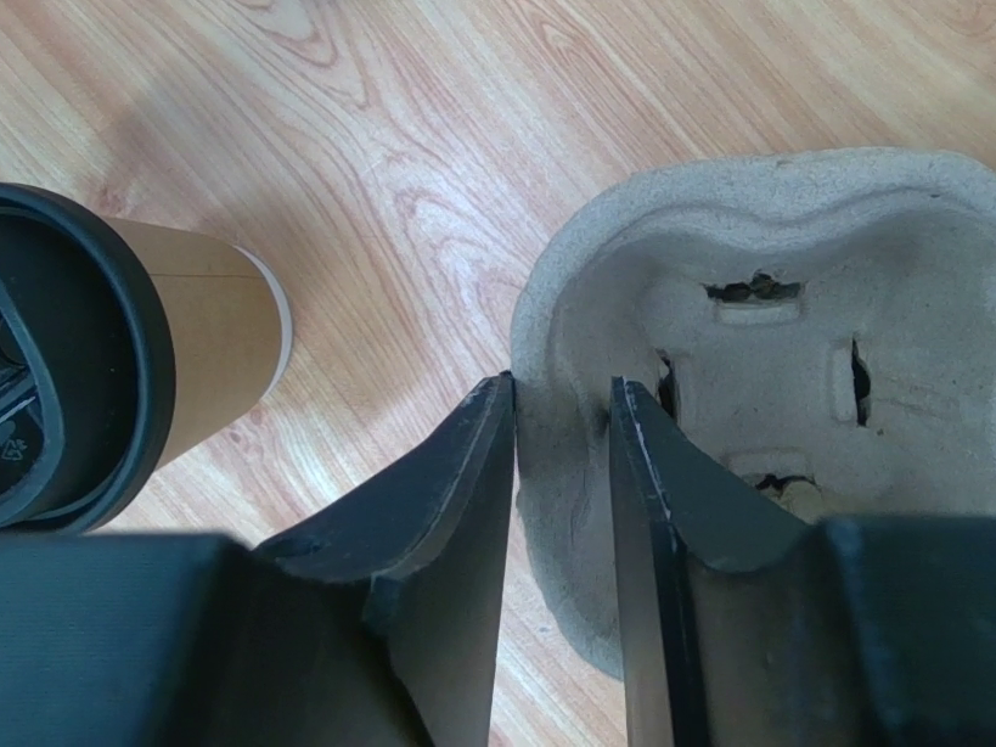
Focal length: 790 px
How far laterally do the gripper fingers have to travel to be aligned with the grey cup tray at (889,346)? right by 7.6 centimeters
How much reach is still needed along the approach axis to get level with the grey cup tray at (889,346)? around 2.6 centimeters
